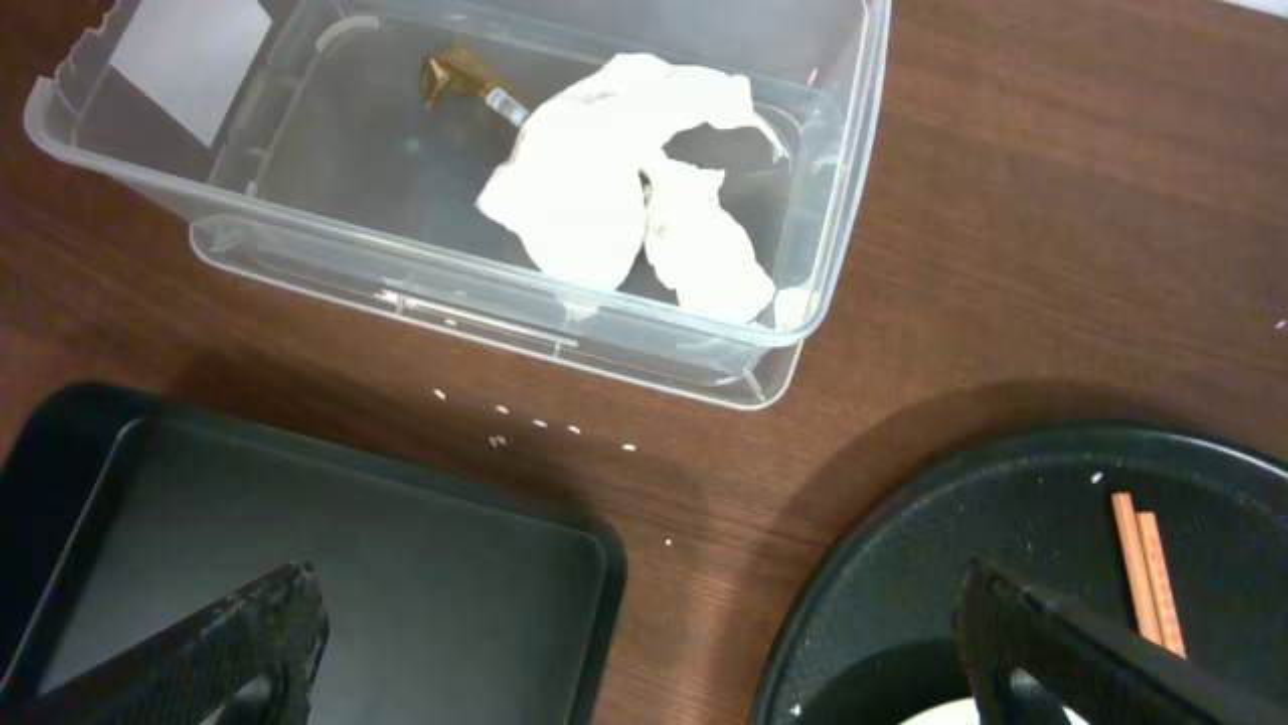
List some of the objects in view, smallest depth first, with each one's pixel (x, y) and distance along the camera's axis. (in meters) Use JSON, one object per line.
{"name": "black round tray", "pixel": [868, 639], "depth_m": 0.306}
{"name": "orange stick", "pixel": [1158, 574], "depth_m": 0.312}
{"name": "black rectangular tray", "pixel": [125, 514], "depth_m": 0.314}
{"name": "crumpled white tissue", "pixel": [588, 180], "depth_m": 0.318}
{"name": "orange stick", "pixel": [1123, 510], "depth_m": 0.320}
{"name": "clear plastic container", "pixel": [296, 143], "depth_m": 0.368}

